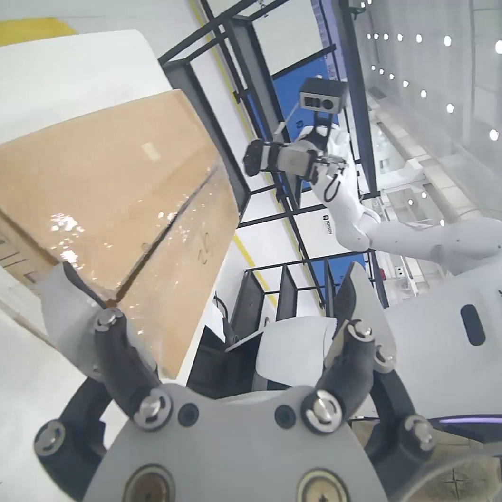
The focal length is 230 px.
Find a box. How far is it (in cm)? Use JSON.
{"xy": [122, 192], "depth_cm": 20.3}
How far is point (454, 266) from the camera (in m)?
0.49
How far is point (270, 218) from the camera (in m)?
1.19
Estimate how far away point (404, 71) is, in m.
4.05
